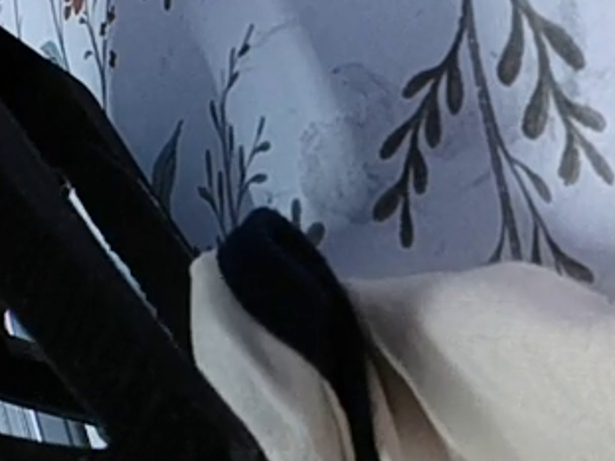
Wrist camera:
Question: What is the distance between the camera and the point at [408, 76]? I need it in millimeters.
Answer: The estimated depth of the point at [408, 76] from the camera is 87 mm.

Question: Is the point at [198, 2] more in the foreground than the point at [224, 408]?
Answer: nope

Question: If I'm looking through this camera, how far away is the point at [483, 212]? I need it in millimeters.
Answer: Measured from the camera, the point at [483, 212] is 80 mm away.

